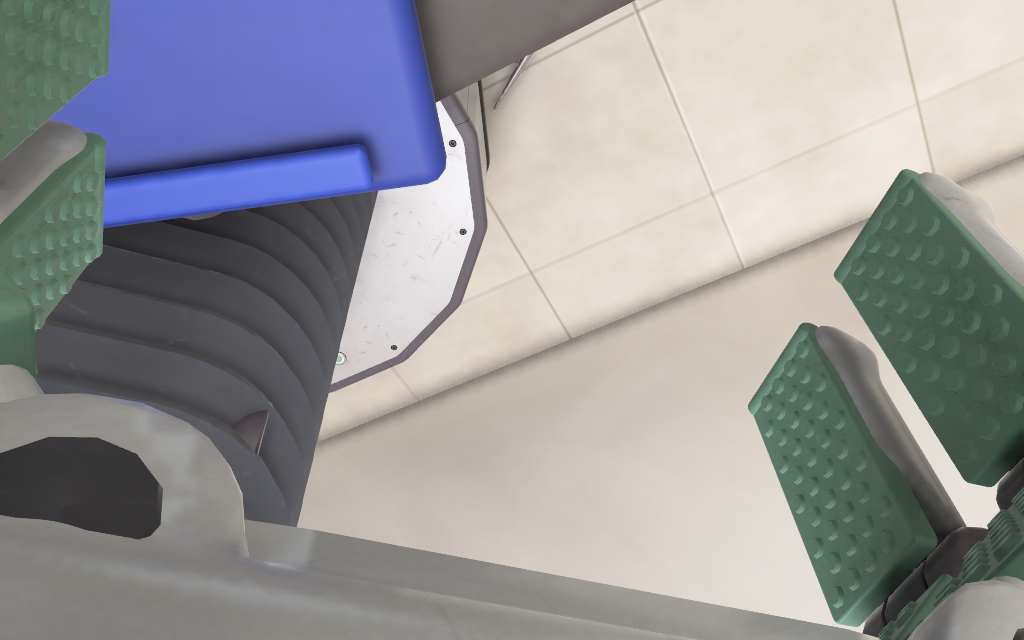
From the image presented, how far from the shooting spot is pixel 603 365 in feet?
4.30

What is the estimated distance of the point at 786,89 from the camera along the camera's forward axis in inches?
45.12

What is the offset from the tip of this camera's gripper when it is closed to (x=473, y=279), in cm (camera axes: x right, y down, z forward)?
(-5.8, -4.7, 119.7)

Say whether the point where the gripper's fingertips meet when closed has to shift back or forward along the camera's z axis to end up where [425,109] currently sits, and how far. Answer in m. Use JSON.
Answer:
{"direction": "forward", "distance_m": 0.221}

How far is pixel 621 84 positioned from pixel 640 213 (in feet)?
0.68

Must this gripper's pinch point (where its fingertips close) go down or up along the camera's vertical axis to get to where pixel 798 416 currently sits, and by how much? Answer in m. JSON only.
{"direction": "down", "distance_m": 0.033}

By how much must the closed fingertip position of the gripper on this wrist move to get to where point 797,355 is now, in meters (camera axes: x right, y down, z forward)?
(0.051, 0.023, 0.013)

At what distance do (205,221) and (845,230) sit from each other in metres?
1.02

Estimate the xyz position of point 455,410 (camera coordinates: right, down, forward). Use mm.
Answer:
(-95, 153, 1407)

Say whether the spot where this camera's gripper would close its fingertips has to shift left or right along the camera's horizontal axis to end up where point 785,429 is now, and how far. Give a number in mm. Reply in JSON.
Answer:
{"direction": "right", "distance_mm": 49}

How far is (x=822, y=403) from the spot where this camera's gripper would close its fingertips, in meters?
0.06

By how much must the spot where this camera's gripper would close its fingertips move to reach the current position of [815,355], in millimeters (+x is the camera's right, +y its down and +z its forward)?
(52, 23, 8)

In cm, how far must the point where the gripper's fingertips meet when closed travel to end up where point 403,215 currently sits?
84.7

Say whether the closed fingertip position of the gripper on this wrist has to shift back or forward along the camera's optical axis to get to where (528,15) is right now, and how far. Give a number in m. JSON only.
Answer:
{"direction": "forward", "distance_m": 0.217}

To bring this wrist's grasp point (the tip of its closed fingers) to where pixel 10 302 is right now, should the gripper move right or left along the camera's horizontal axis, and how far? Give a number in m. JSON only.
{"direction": "left", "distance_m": 0.026}

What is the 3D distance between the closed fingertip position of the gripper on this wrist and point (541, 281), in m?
1.20

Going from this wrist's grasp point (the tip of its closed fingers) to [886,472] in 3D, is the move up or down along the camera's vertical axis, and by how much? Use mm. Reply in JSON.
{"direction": "down", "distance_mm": 38}

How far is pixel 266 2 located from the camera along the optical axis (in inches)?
12.57

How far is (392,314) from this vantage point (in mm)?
1043

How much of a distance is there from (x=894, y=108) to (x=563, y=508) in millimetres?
722
